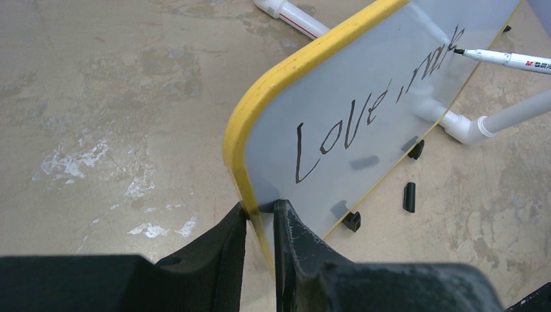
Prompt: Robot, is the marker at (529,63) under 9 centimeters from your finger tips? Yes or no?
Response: no

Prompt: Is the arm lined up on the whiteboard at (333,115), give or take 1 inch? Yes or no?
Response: no

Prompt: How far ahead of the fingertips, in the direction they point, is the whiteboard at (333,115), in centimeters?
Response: ~1.6 centimeters

